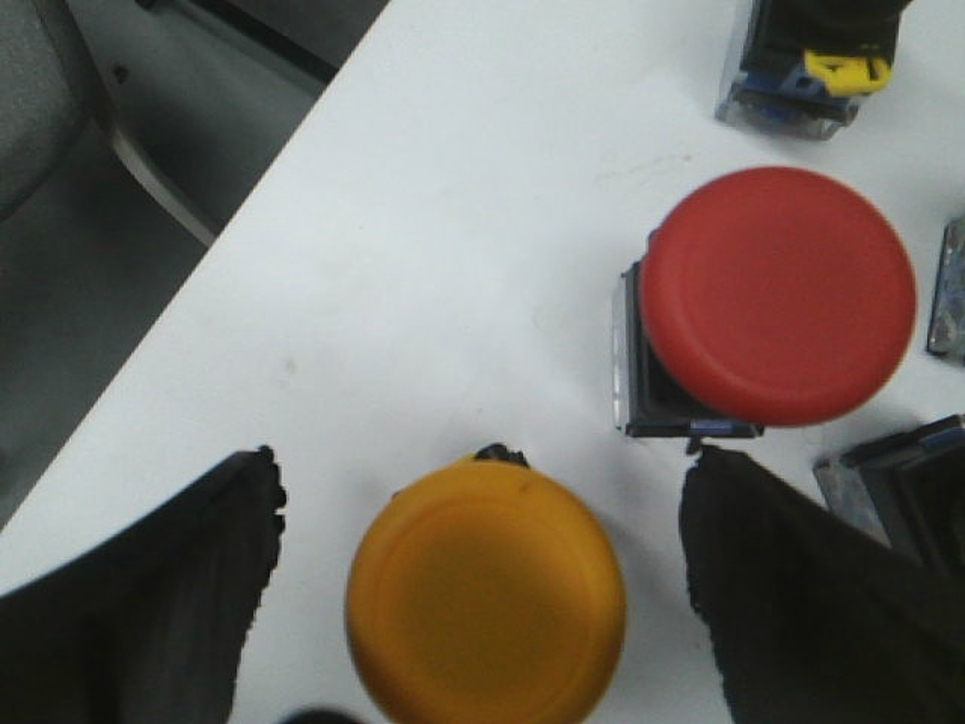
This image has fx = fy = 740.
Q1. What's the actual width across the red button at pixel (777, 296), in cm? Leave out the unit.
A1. 3.8

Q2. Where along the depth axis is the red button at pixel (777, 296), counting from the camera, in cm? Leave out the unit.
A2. 10.5

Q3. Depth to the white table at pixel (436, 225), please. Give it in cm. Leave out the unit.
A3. 18.9

